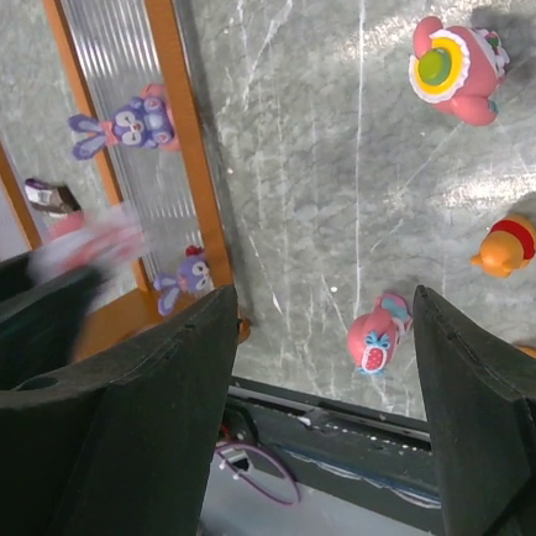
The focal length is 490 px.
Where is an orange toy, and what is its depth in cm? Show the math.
Location: (509, 246)
Edges: (488, 233), (529, 261)
Span in the image = sqrt((529 - 488)^2 + (261 - 233)^2) = 50 px
Physical span ≈ 3.0 cm
Depth = focal length * physical span / span in the image = 490 * 3.0 / 50 = 29.4 cm
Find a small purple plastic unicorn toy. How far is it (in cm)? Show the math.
Location: (141, 122)
Edges: (76, 131), (171, 116)
Span in the image = sqrt((171 - 76)^2 + (131 - 116)^2) = 96 px
Physical span ≈ 8.2 cm
Depth = focal length * physical span / span in the image = 490 * 8.2 / 96 = 41.9 cm
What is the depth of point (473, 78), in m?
0.225
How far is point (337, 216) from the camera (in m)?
0.388
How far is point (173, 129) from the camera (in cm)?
43.2
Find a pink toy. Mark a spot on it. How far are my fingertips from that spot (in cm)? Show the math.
Where the fingertips would meet: pixel (323, 297), depth ≈ 14.9 cm
Pink toy: pixel (457, 66), depth ≈ 22.3 cm
Forward = object depth - fingertip depth = 22.3 - 14.9 = 7.4 cm
Right of the fingertips ≈ 5.9 cm
Down from the fingertips ≈ -9.7 cm
Straight-line distance = sqrt(forward^2 + right^2 + down^2) = sqrt(7.4^2 + 5.9^2 + (-9.7)^2) = 13.6 cm
